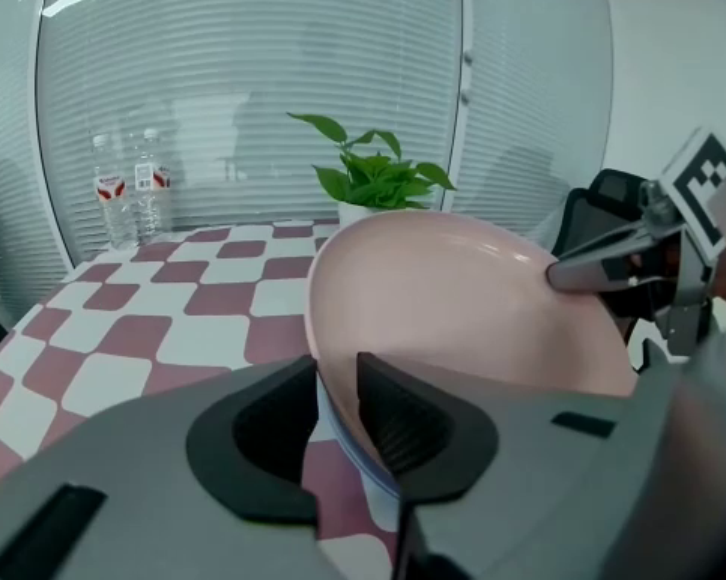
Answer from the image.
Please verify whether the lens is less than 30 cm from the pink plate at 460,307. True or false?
True.

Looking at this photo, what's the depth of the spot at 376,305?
16.6 cm.

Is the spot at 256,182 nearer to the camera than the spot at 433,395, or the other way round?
The spot at 433,395.

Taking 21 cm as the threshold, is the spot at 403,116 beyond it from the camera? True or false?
True.

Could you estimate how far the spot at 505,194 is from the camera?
66.4 cm.

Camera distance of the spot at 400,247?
20.2 cm.

